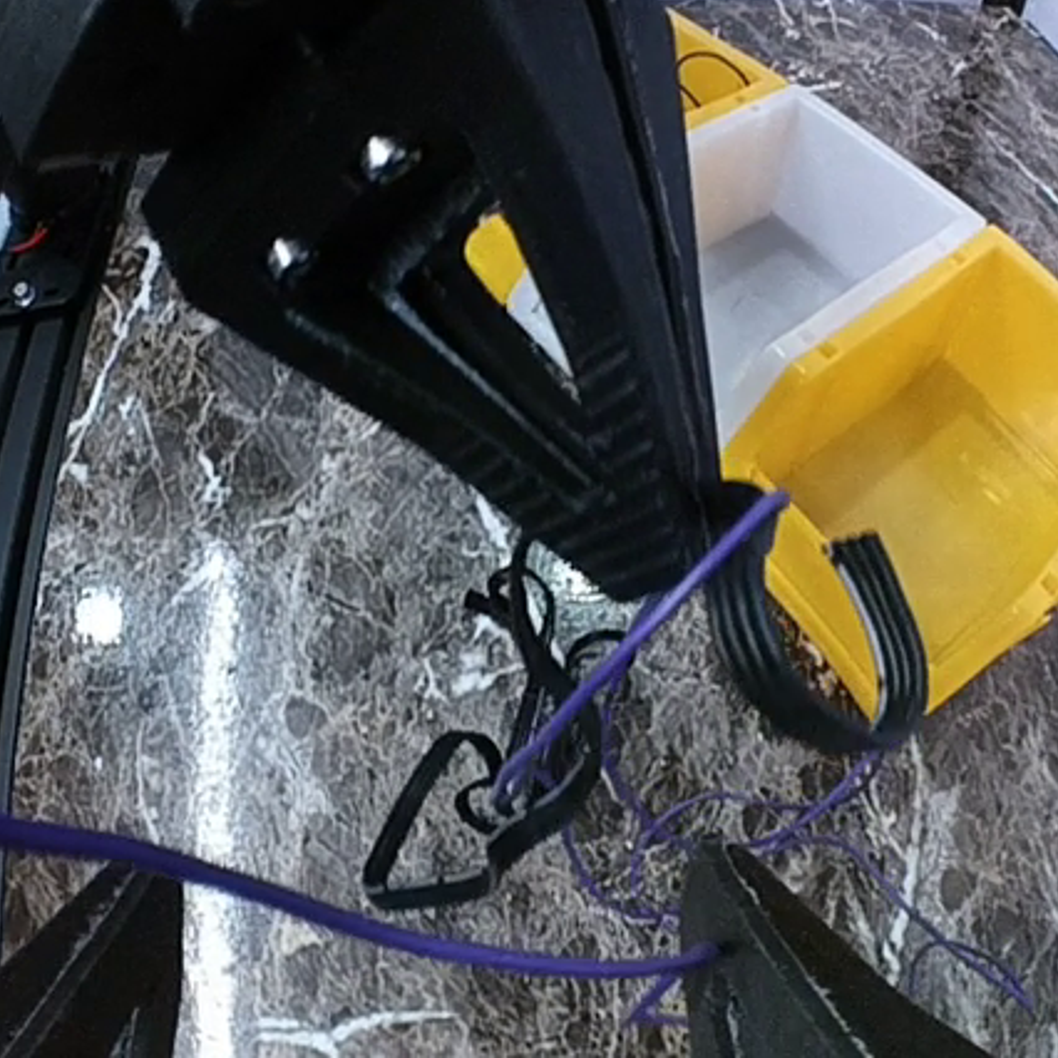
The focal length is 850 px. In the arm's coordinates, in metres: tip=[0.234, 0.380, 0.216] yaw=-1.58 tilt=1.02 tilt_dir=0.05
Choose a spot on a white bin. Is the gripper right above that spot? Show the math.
White bin: pixel (818, 219)
Going straight down, the gripper lands at: (489, 930)
Error right in the image ~ 0.180 m
Error up in the image ~ 0.309 m
Image right, in the arm's axes = (cos(yaw), sin(yaw)) = (cos(-1.58), sin(-1.58)) = (-0.009, -1.000)
Image up, in the arm's axes = (-sin(yaw), cos(yaw)) = (1.000, -0.009)
Move = error right * image right + error up * image up = 0.180 * (-0.009, -1.000) + 0.309 * (1.000, -0.009) = (0.307, -0.183) m
New position = tip + move = (0.234, 0.380) + (0.307, -0.183) = (0.541, 0.197) m
Length of the move = sqrt(0.307**2 + (-0.183)**2) = 0.357 m
Lined up (within 0.02 m)? 0.357 >= 0.02, so no
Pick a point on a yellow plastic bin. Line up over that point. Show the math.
Yellow plastic bin: pixel (979, 425)
Going straight down, the gripper lands at: (489, 930)
Error right in the image ~ 0.236 m
Error up in the image ~ 0.191 m
Image right, in the arm's axes = (cos(yaw), sin(yaw)) = (cos(-1.58), sin(-1.58)) = (-0.009, -1.000)
Image up, in the arm's axes = (-sin(yaw), cos(yaw)) = (1.000, -0.009)
Move = error right * image right + error up * image up = 0.236 * (-0.009, -1.000) + 0.191 * (1.000, -0.009) = (0.189, -0.238) m
New position = tip + move = (0.234, 0.380) + (0.189, -0.238) = (0.423, 0.142) m
Length of the move = sqrt(0.189**2 + (-0.238)**2) = 0.304 m
Already lined up (within 0.02 m)? 0.304 >= 0.02, so no
